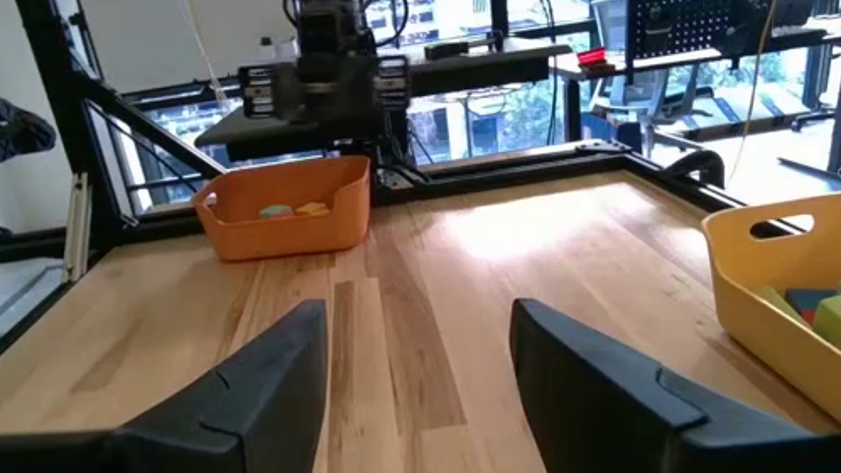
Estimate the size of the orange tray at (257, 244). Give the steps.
Real span ≈ 19.2 cm
Edges: (200, 218), (369, 200)
Apparent span = sqrt((369 - 200)^2 + (218 - 200)^2) = 170 px
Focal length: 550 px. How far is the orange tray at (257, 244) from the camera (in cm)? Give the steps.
Depth = focal length * real span / apparent span = 550 * 19.2 / 170 = 62.1 cm
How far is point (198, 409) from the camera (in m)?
0.064
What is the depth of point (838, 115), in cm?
274.7
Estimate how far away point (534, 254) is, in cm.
55.3
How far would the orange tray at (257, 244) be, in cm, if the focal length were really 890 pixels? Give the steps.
Depth = focal length * real span / apparent span = 890 * 19.2 / 170 = 100.5 cm
